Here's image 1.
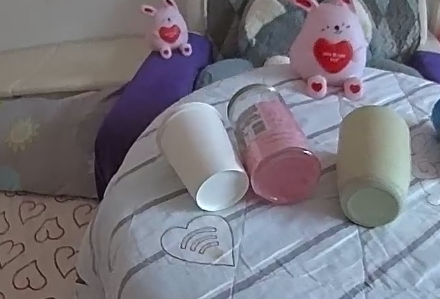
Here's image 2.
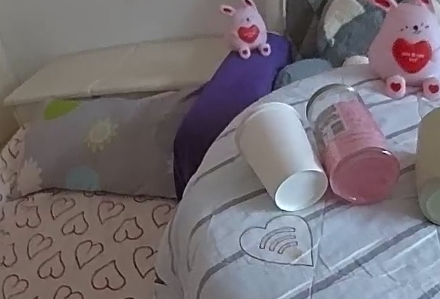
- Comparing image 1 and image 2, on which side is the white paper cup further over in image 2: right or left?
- Right.
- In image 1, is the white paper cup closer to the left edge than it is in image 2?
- Yes.
